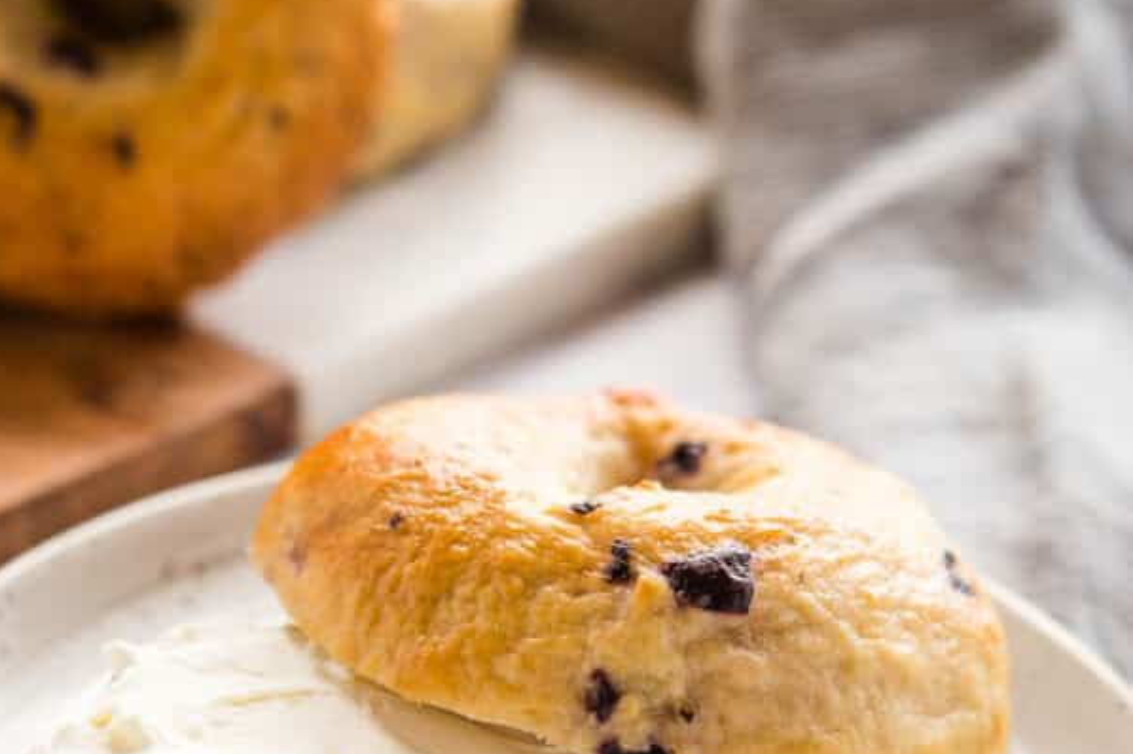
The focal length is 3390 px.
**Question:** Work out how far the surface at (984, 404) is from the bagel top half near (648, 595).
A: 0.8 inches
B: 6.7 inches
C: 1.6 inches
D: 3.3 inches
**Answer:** B: 6.7 inches

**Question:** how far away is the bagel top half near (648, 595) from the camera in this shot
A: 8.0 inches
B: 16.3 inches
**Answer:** B: 16.3 inches

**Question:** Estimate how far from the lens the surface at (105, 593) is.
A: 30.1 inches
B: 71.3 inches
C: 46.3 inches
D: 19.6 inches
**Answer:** D: 19.6 inches

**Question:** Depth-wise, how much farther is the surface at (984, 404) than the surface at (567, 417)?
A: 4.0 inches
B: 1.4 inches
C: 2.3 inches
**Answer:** A: 4.0 inches

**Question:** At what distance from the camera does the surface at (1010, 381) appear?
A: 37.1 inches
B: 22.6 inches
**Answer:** B: 22.6 inches

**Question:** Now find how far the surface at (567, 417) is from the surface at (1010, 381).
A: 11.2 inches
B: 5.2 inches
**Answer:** B: 5.2 inches

